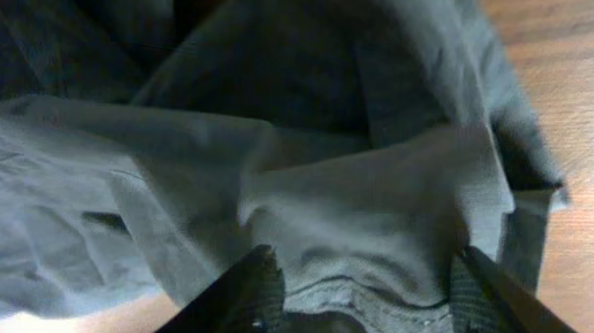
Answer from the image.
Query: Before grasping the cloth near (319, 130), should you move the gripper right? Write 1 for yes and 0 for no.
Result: 0
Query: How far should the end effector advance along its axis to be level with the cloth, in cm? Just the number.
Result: 10.4
